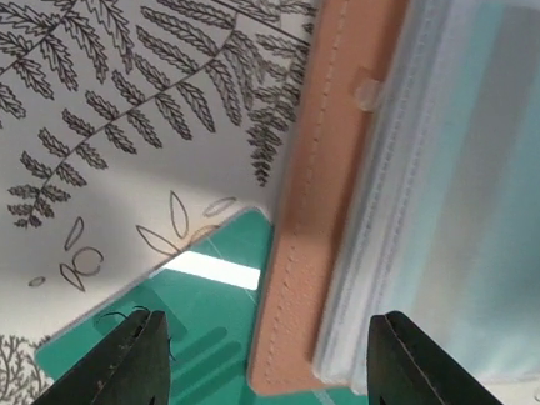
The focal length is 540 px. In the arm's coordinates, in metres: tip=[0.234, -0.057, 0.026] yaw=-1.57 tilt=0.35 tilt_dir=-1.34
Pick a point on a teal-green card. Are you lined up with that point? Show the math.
Teal-green card: at (205, 284)
Spot straight below the gripper: (236, 273)
Offset right in the picture ≈ -0.006 m
Offset up in the picture ≈ -0.001 m
Picture right, in the arm's axes = (cos(yaw), sin(yaw)) = (cos(-1.57), sin(-1.57)) = (0.001, -1.000)
Picture up, in the arm's axes = (-sin(yaw), cos(yaw)) = (1.000, 0.001)
Move = offset right * picture right + offset up * picture up = -0.006 * (0.001, -1.000) + (-0.001) * (1.000, 0.001) = (-0.001, 0.006) m
New position = tip + move = (0.234, -0.057) + (-0.001, 0.006) = (0.233, -0.051) m
Distance to move = sqrt((-0.001)^2 + 0.006^2) = 0.006 m
Lined up (within 0.02 m)? 0.006 < 0.02, so yes
